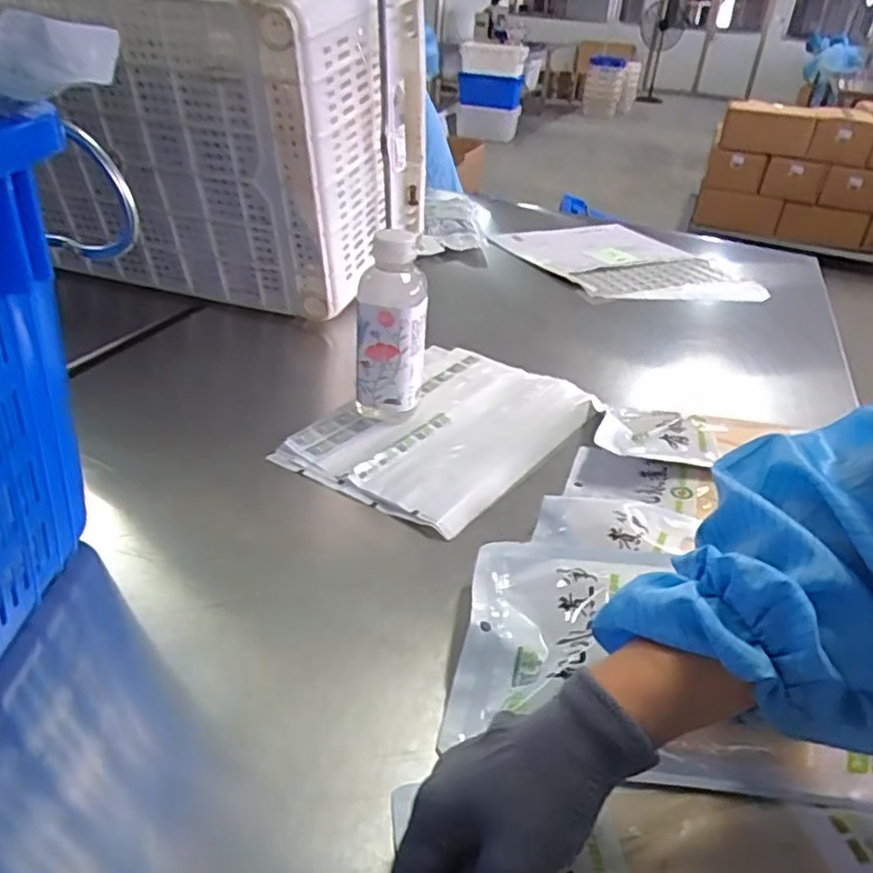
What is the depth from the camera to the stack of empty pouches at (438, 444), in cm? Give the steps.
Edges: (267, 457), (603, 407)
Actual span across the line of sight ≈ 34.1 cm
Span in pixels = √((603 - 267)² + (457 - 407)²) = 340 px
Focal length ≈ 680 px
Depth = focal length · actual span / span in pixels = 680 · 34.1 / 340 = 68.2 cm
